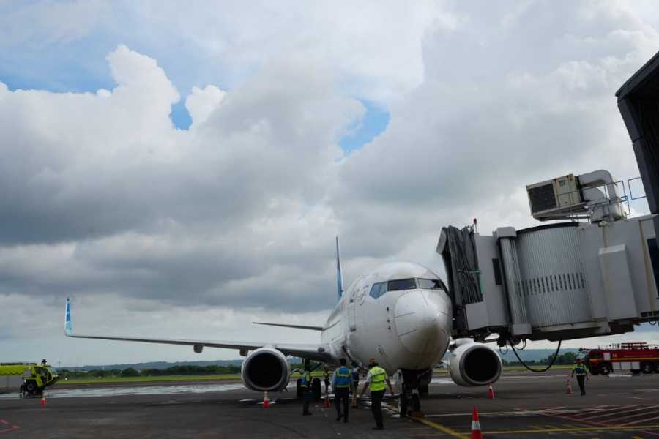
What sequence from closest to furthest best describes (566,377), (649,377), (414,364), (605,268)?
(605,268) < (414,364) < (649,377) < (566,377)

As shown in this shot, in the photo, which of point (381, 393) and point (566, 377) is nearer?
point (381, 393)

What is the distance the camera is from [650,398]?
1769 centimetres

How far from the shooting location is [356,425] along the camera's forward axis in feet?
39.7

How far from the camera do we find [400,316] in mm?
12609

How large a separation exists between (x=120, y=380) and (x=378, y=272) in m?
60.1

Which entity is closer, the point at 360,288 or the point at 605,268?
the point at 605,268

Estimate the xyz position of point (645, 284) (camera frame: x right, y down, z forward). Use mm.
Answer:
(5992, 1229, 10242)

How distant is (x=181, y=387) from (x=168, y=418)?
26.3 meters

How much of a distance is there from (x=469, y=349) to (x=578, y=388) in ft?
39.4

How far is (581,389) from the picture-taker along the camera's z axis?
19672mm

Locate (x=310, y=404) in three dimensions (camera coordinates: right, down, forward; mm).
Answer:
(-676, 6697, 19562)

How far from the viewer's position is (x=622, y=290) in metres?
10.4

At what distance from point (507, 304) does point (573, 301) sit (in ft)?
4.50

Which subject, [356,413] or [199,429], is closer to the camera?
[199,429]

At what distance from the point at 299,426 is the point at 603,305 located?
6.94 m

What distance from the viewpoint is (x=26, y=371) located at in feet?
114

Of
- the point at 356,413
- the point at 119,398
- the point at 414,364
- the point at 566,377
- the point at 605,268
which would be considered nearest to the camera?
the point at 605,268

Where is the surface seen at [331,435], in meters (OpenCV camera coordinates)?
(0.04, 4.16, 10.38)

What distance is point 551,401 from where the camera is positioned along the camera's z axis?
1788 cm

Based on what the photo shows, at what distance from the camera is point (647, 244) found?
1035 cm

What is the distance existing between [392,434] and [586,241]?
18.3 ft

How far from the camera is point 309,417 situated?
14406 mm
